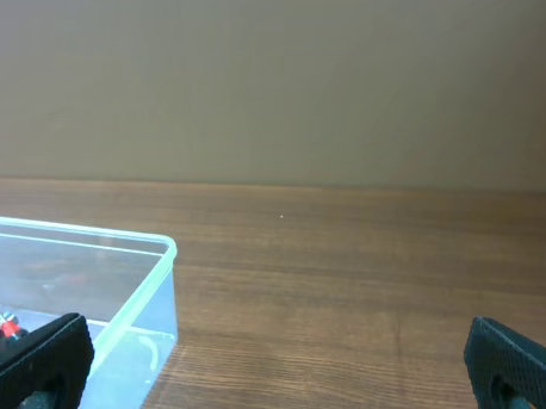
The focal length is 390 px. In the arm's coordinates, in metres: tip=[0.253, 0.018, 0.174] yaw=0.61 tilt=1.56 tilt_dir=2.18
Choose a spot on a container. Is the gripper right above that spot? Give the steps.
Container: pixel (51, 270)
Spot straight below the gripper: below the picture
Offset right in the picture ~ -0.223 m
Offset up in the picture ~ 0.230 m
Picture right, in the arm's axes = (cos(yaw), sin(yaw)) = (cos(0.61), sin(0.61)) = (0.820, 0.573)
Picture up, in the arm's axes = (-sin(yaw), cos(yaw)) = (-0.573, 0.820)
Move = offset right * picture right + offset up * picture up = -0.223 * (0.820, 0.573) + 0.230 * (-0.573, 0.820) = (-0.315, 0.061) m
Goal = tip + move = (0.253, 0.018) + (-0.315, 0.061) = (-0.062, 0.079) m
Distance to move = sqrt((-0.315)**2 + 0.061**2) = 0.321 m
Lined up (within 0.02 m)? 0.321 >= 0.02, so no
